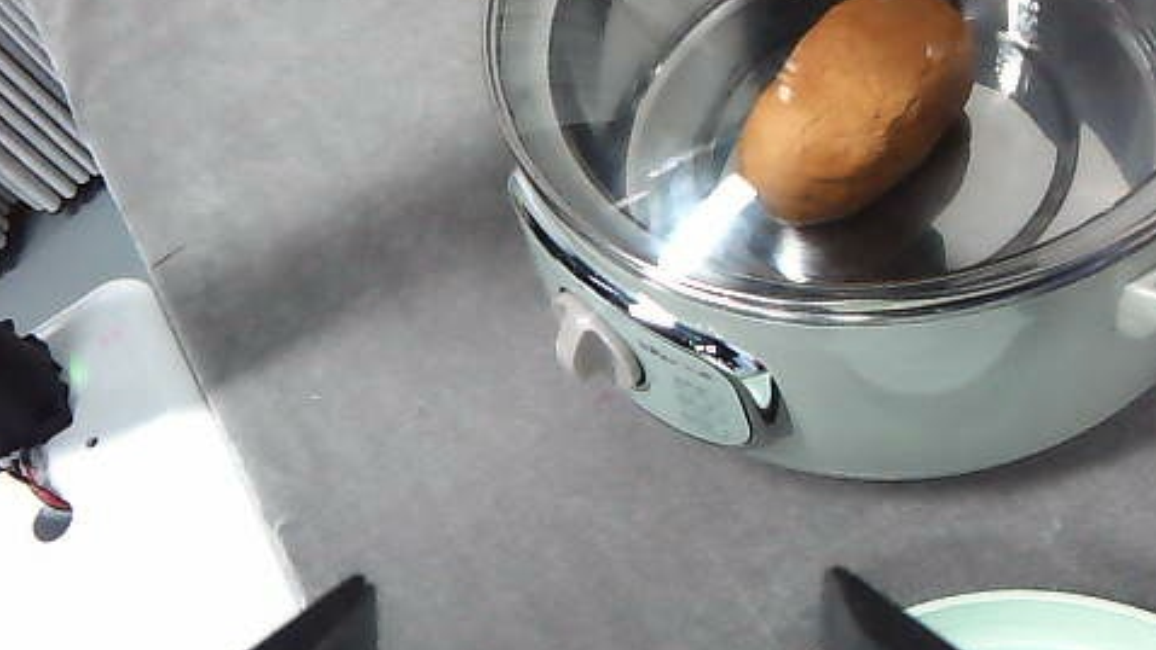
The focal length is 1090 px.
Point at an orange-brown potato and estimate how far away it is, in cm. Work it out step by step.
Position in the image: (857, 102)
Opposite edges: (762, 199), (954, 8)
Span in pixels = √((954 - 762)² + (199 - 8)²) = 271 px
Physical span ≈ 8.8 cm
Depth = focal length · physical span / span in pixels = 1090 · 8.8 / 271 = 35.4 cm
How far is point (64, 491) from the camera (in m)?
0.486
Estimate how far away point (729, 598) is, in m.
0.392
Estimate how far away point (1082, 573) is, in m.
0.366
